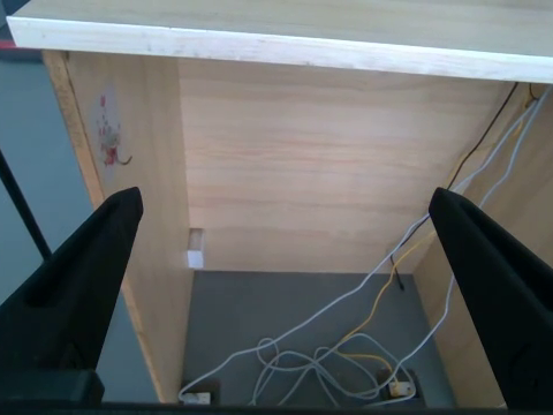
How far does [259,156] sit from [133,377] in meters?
0.65

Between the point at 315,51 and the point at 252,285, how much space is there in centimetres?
105.3

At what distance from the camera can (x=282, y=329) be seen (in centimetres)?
114.4

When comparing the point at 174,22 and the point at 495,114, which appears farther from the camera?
the point at 495,114

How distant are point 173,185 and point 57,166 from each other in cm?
88.3

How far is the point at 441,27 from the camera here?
0.27 m

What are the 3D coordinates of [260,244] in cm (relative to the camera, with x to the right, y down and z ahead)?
(-4.6, 11.4, 116.3)

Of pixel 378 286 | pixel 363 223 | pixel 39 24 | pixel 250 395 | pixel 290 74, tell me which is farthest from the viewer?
pixel 378 286

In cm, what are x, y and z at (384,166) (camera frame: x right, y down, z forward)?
(26.8, -10.0, 98.5)

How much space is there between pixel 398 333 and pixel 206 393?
58.3 cm

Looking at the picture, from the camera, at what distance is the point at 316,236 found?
1.16 m

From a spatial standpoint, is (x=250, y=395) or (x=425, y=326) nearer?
(x=250, y=395)

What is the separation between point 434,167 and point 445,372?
1.929 ft

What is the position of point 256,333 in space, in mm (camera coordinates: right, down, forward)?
(-58, 367, 1124)

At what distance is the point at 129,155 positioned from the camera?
1.392ft

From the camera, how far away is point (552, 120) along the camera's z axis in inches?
31.92

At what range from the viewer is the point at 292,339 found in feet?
3.69

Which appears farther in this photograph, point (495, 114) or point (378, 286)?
point (378, 286)

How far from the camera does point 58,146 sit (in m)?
1.47

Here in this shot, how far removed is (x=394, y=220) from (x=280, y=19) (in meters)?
0.96

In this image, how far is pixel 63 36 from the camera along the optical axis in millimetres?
214

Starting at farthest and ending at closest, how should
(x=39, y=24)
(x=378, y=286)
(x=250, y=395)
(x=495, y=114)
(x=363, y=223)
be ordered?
(x=378, y=286)
(x=363, y=223)
(x=250, y=395)
(x=495, y=114)
(x=39, y=24)

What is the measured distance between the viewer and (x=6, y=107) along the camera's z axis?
156.2 centimetres
